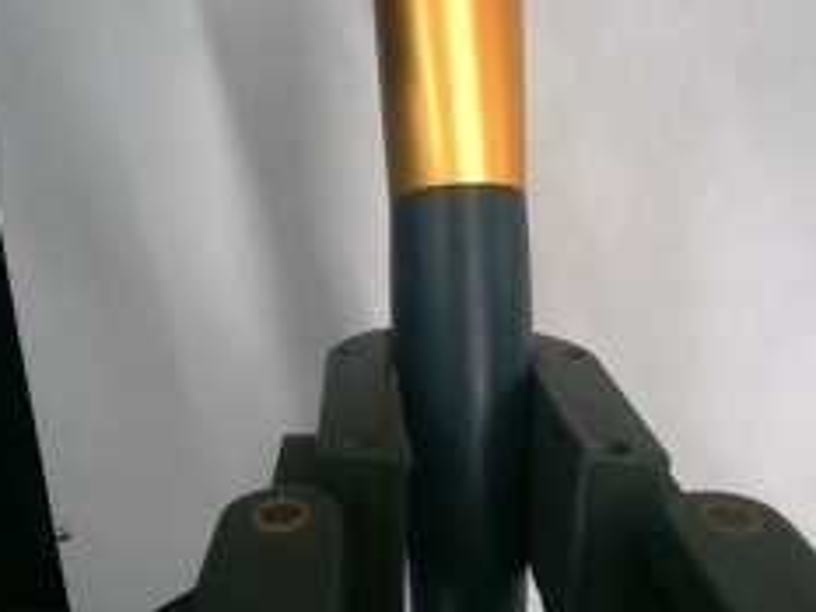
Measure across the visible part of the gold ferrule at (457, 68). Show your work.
Actual size ≈ 1.5 cm
Edges: (383, 71), (519, 67)
Size in the image = √((519 - 383)² + (71 - 67)²) = 136 px
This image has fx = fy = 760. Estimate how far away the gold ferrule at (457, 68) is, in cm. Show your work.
Distance from the camera = focal length · actual size / size in the image = 760 · 1.5 / 136 = 8.4 cm
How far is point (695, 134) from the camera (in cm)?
17.7
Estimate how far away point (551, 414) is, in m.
0.085
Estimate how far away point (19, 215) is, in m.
0.177
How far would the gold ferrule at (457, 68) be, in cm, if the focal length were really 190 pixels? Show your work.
Distance from the camera = focal length · actual size / size in the image = 190 · 1.5 / 136 = 2.1 cm
